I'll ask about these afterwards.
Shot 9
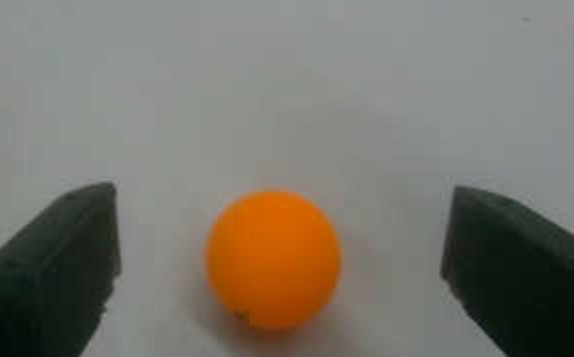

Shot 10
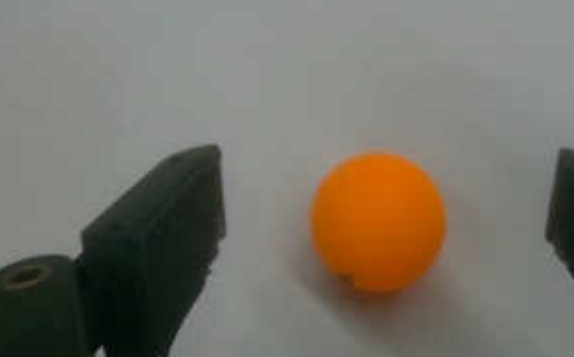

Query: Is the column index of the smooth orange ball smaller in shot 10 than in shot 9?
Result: No.
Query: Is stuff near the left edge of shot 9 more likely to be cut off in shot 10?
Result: No.
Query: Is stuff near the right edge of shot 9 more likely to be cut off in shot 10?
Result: Yes.
